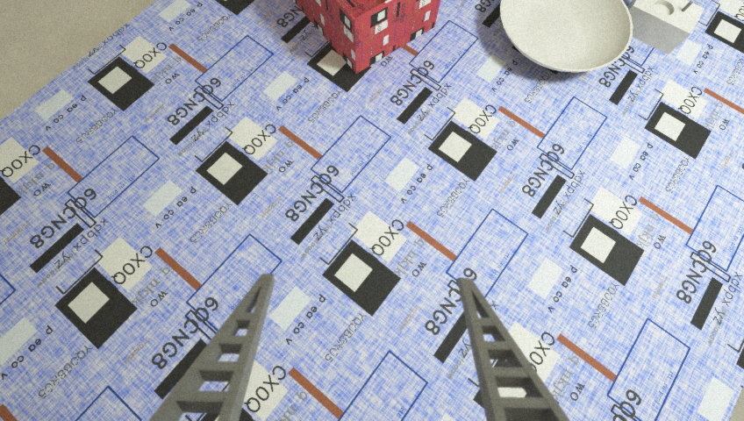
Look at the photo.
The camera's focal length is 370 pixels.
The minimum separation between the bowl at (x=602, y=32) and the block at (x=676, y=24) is 5 mm.
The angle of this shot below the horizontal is 72 degrees.
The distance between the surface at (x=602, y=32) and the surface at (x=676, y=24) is 85 mm.
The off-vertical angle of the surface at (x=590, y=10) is 57 degrees.
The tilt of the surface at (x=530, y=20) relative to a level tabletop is 0 degrees.
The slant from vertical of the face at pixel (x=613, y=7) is 38 degrees.
